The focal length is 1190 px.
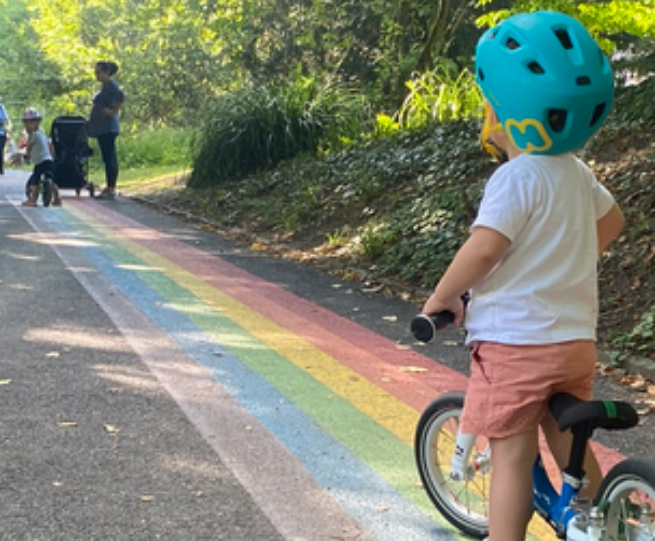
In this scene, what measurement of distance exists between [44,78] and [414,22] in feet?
88.4

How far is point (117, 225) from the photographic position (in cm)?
1593

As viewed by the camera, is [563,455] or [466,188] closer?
[563,455]

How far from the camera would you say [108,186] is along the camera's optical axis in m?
20.6

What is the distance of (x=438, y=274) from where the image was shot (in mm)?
11278

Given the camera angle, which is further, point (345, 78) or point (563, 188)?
point (345, 78)

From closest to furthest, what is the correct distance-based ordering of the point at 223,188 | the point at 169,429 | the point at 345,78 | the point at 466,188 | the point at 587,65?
the point at 587,65 < the point at 169,429 < the point at 466,188 < the point at 223,188 < the point at 345,78

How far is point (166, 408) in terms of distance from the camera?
621cm

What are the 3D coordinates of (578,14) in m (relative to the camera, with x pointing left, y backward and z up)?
(-3.22, -15.94, 3.31)

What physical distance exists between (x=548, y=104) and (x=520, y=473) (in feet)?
3.79

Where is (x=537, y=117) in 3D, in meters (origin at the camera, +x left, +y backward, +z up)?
(-0.63, -3.69, 0.46)

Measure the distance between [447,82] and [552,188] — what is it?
611 inches

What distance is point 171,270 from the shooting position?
11640 millimetres

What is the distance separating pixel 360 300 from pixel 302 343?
88.6 inches

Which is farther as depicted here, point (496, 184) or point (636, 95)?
point (636, 95)

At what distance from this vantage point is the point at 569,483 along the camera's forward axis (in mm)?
3933

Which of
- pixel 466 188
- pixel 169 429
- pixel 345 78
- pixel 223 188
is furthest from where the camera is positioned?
pixel 345 78

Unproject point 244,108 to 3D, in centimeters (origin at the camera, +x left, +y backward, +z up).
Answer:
(137, -1951, 264)

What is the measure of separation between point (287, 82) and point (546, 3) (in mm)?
11070

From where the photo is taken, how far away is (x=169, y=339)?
8.15 meters

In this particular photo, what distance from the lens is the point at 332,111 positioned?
65.0ft

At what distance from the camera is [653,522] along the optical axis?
3.65 metres

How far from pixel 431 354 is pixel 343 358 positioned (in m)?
0.72
